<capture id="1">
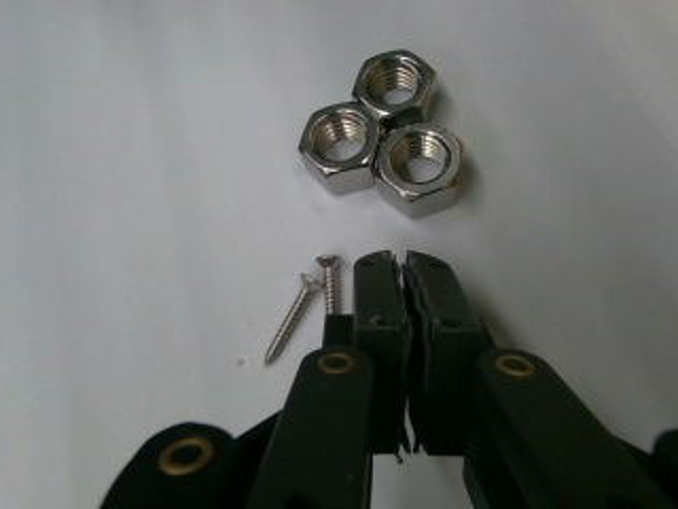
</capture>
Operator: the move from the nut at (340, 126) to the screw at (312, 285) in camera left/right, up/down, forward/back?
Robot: Left 0.7 centimetres / down 4.2 centimetres / back 0.3 centimetres
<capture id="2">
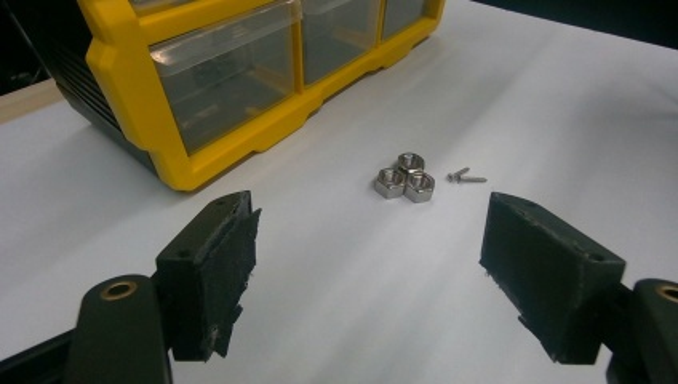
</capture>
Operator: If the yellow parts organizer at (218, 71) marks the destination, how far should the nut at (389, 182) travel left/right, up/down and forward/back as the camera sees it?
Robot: Left 11.8 centimetres / up 7.4 centimetres / back 2.5 centimetres
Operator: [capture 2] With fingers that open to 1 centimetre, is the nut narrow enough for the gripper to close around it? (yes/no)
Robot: No
